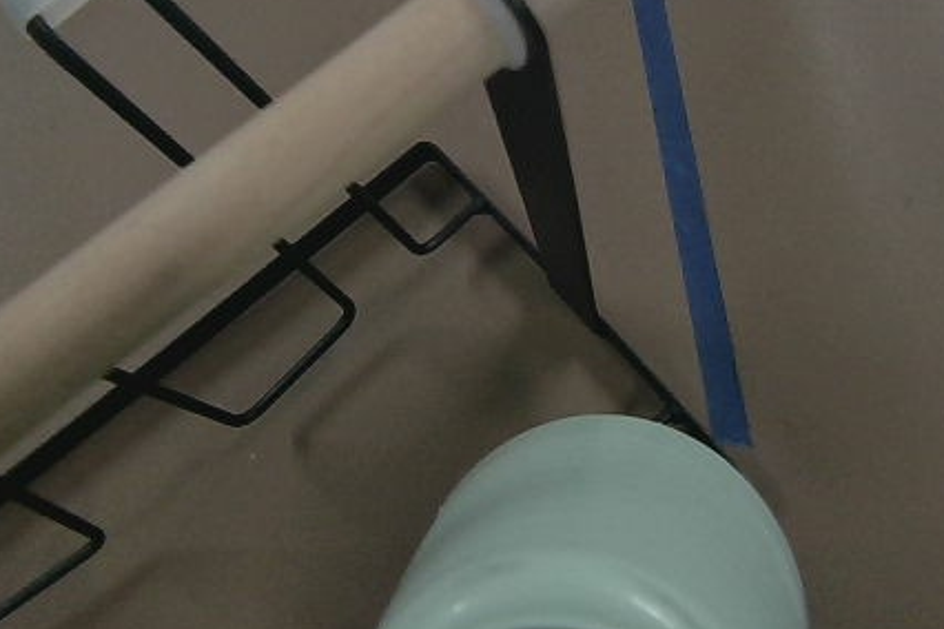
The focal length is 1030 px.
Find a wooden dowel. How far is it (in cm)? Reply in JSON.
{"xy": [364, 105], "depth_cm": 12.3}
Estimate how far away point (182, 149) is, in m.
0.328
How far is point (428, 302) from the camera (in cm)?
30.1
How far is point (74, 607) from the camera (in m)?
0.278
